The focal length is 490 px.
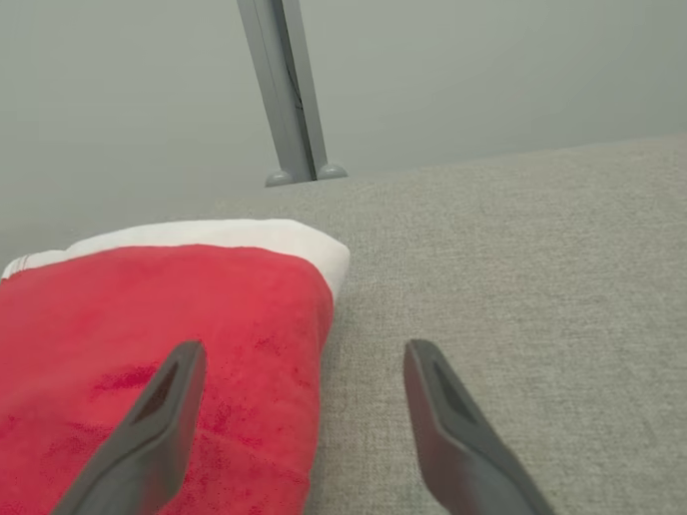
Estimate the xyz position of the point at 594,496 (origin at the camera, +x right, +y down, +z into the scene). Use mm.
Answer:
(61, 59, 120)

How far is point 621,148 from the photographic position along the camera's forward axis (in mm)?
302

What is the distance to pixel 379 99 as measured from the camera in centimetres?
60.6

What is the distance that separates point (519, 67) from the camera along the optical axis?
57.7cm

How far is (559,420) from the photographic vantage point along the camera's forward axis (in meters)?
0.139

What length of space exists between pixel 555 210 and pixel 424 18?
0.389 meters

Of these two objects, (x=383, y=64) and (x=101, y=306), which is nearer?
(x=101, y=306)

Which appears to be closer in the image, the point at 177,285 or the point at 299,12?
the point at 177,285

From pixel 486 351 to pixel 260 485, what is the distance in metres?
0.093

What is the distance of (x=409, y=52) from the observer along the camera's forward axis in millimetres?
576

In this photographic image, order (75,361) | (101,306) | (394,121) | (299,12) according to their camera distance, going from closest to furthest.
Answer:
(75,361) < (101,306) < (299,12) < (394,121)

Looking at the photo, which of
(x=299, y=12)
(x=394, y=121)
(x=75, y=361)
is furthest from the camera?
(x=394, y=121)

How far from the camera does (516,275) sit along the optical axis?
7.86 inches

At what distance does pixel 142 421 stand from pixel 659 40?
0.646 meters

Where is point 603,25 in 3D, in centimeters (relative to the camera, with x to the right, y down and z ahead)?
(26.4, -23.5, 54.9)

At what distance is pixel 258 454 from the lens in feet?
0.348

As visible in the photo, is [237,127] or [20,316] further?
[237,127]

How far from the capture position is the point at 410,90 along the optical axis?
0.599m

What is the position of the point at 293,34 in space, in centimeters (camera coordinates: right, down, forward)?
(-5.8, -24.8, 57.3)

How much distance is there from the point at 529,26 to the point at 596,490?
54.1cm

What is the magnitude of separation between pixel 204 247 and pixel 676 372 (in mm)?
149

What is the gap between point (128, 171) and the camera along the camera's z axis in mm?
674

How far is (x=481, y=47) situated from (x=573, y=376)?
49.6 centimetres
